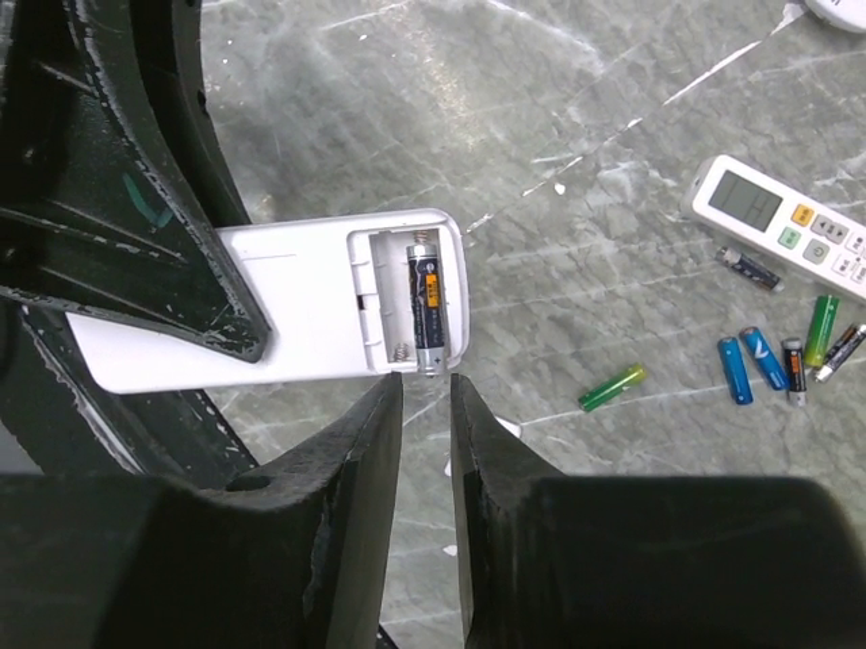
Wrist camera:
1. Work out how far left or right the dark battery at (792, 348) is from the claw. Use millimetres. Just the number. Count right as positive.
219
2. Are the gripper fingertips closer than 600mm to the white remote control at (732, 196)? Answer yes or no.
yes
3. From the fingertips, how far forward (along the gripper axis) is the dark battery at (792, 348)? Use millimetres. Just the number.
115
